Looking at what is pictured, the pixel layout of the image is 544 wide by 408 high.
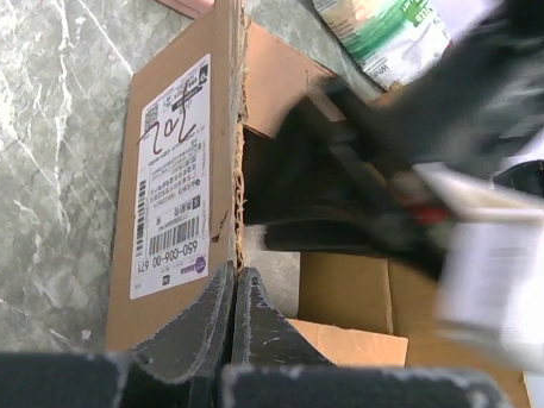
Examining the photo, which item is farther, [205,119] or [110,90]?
[110,90]

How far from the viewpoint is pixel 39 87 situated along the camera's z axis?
0.32 metres

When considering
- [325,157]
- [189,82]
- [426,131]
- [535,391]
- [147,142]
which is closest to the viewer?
[426,131]

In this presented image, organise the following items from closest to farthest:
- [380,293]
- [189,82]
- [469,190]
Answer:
1. [469,190]
2. [189,82]
3. [380,293]

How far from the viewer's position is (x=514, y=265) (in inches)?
5.55

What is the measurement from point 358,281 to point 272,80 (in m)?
0.16

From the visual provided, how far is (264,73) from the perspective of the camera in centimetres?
26.9

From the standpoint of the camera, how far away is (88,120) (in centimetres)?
33.1

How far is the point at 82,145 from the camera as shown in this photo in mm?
322

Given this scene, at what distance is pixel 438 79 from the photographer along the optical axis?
0.20 metres

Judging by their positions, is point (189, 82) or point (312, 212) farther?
point (189, 82)

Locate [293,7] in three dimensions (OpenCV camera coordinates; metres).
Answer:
(0.024, -0.222, 0.535)

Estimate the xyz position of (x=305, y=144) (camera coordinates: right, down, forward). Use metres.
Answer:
(0.015, -0.027, 0.216)

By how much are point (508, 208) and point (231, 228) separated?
91mm

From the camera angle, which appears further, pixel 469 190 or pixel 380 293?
pixel 380 293

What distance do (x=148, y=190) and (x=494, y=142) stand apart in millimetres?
178

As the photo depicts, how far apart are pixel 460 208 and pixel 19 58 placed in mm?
294

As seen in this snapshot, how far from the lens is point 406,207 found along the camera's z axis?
0.20 meters

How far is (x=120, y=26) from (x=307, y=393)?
395 mm

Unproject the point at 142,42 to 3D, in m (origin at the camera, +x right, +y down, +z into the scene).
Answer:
(-0.106, -0.132, 0.382)

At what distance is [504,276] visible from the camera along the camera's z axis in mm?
143

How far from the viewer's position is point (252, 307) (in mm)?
104

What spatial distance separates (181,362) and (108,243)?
0.848 ft
